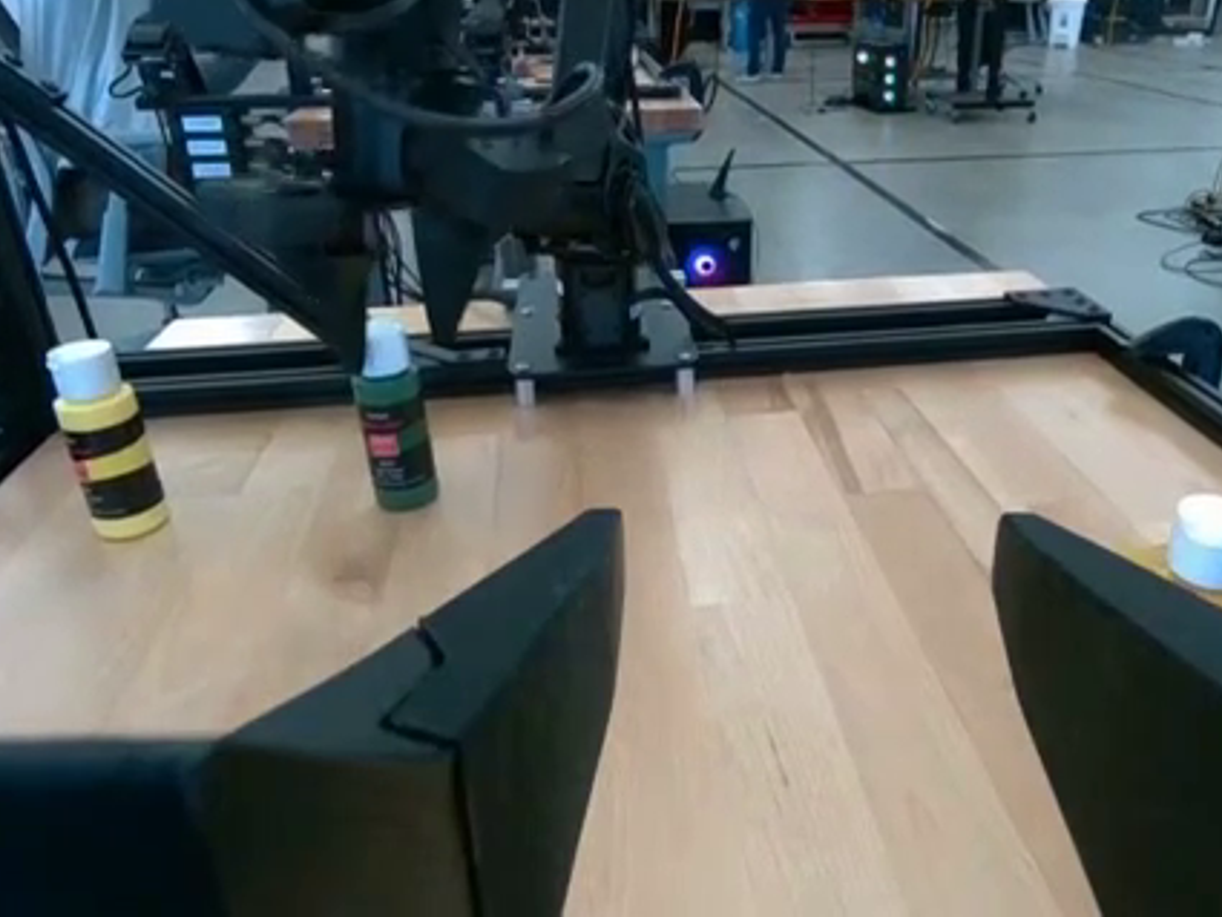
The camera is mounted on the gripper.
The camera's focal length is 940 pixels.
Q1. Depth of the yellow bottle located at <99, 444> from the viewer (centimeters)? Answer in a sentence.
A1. The distance between the lens and the yellow bottle located at <99, 444> is 45.3 centimeters.

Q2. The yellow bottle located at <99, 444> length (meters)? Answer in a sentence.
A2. Based on the photo, the length of the yellow bottle located at <99, 444> is estimated at 0.100 meters.

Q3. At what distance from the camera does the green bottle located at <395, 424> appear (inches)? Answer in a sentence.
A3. The green bottle located at <395, 424> sits 18.9 inches from the camera.

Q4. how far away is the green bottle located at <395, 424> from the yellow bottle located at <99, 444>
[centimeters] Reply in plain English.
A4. Straight-line distance, the yellow bottle located at <99, 444> to the green bottle located at <395, 424>: 13.9 centimeters.

